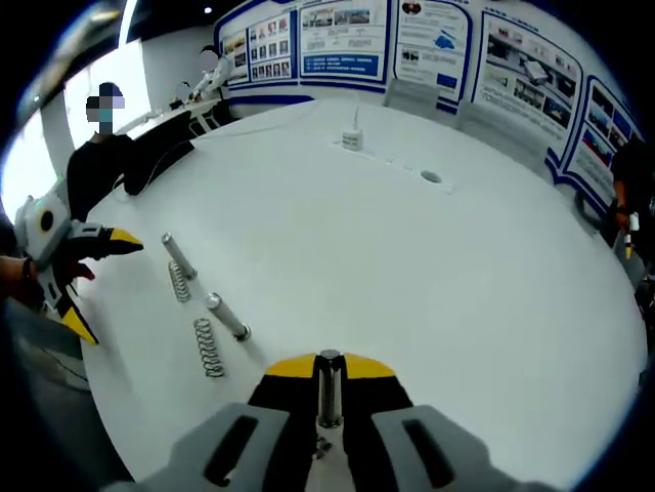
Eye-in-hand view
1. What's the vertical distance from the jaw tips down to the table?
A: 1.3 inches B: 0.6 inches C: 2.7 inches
A
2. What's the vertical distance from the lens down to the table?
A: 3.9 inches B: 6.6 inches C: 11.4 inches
B
